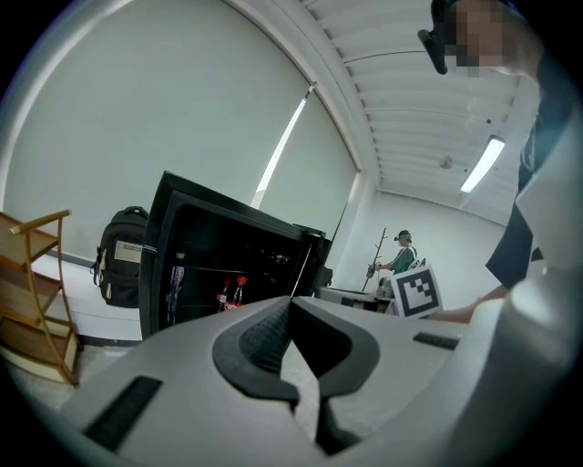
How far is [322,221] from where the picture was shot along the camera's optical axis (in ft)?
6.58

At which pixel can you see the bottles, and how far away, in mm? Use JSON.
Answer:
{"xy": [238, 294], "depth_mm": 404}

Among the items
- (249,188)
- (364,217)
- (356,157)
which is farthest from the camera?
(364,217)

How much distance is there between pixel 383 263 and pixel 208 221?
3.51 meters

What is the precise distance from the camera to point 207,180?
2.508ft

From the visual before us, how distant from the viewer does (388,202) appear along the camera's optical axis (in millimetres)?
3020

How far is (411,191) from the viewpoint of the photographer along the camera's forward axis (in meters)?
2.64

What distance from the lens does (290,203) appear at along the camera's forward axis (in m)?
1.39

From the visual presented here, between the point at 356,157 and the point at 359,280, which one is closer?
the point at 356,157

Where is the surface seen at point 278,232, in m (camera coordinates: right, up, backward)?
(-0.030, -0.001, -0.309)

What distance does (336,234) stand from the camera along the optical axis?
252.1 cm

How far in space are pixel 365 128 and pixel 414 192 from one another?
7.016 feet

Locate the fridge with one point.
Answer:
(229, 265)

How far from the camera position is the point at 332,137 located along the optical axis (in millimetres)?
1591

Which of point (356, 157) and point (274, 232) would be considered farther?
point (356, 157)

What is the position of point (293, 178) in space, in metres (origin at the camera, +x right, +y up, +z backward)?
(0.021, 0.533, -1.319)

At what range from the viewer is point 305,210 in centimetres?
161.7

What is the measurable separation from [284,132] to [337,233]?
195.5 centimetres

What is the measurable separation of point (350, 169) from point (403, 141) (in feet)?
3.40
